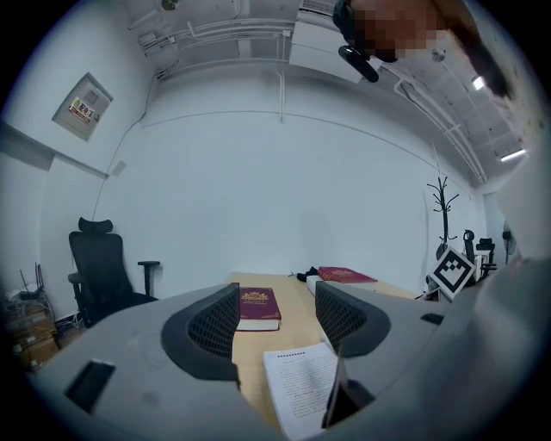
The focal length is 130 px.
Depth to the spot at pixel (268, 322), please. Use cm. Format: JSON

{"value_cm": 30.4}

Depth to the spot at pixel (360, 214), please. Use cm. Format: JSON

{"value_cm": 95.5}

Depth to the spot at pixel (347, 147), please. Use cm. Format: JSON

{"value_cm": 101.2}

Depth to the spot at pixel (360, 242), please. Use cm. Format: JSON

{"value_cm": 93.3}

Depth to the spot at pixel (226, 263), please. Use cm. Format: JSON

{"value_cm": 83.6}

